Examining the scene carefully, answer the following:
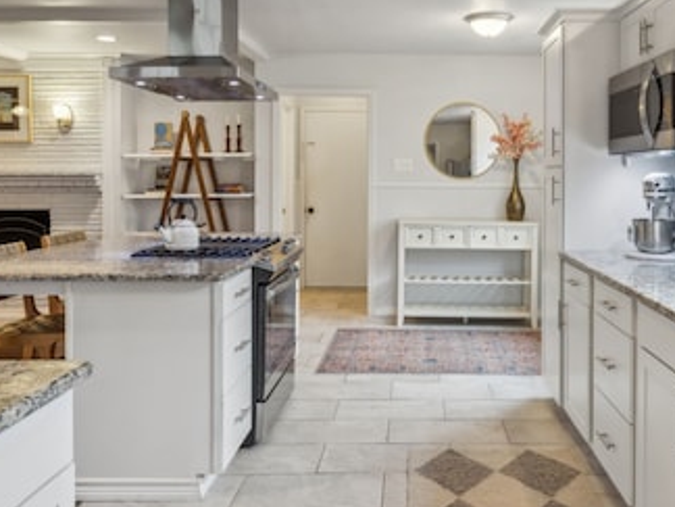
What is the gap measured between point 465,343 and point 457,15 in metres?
2.43

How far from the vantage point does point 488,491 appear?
257 cm

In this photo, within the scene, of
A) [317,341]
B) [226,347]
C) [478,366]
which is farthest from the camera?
[317,341]

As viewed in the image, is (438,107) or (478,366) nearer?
(478,366)

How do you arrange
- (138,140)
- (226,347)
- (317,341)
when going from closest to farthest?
(226,347), (317,341), (138,140)

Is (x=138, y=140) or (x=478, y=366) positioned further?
(x=138, y=140)

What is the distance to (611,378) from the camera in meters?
2.34

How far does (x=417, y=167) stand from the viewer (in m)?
5.52

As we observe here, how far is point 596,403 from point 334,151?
4.88 meters

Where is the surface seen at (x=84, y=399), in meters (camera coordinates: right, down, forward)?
(-0.96, 0.55, 2.61)

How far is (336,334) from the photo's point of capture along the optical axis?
5.10 m

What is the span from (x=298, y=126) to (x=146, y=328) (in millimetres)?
4700

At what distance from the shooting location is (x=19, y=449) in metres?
1.15

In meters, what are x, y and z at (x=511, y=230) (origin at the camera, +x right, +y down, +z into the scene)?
(1.47, -0.20, 5.08)

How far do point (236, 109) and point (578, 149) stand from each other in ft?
12.5

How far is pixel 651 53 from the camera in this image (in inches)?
100.0

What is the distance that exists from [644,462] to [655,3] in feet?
6.05

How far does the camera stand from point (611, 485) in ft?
8.38

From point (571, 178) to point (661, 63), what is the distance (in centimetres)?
79

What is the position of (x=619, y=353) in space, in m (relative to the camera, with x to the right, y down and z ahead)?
(1.04, 0.36, 2.22)

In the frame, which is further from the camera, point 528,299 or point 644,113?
point 528,299

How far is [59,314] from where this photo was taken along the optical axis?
3329mm

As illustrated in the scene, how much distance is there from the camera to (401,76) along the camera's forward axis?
17.8 feet
